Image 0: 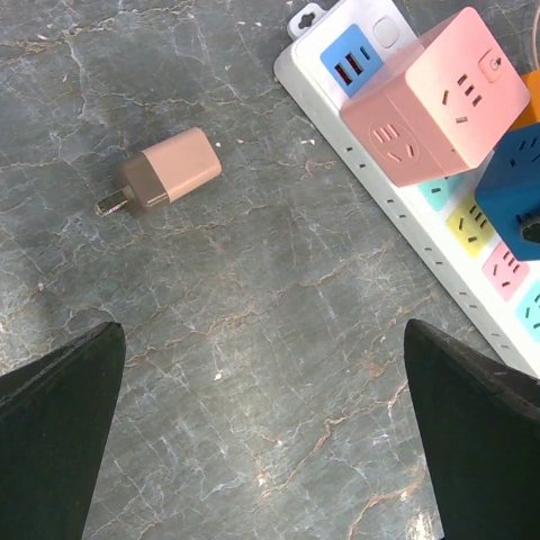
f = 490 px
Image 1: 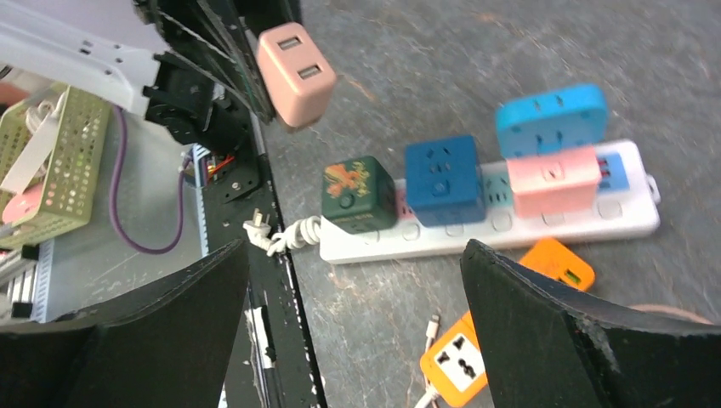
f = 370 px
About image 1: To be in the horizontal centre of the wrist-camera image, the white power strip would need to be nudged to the left.
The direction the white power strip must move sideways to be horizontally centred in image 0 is left.
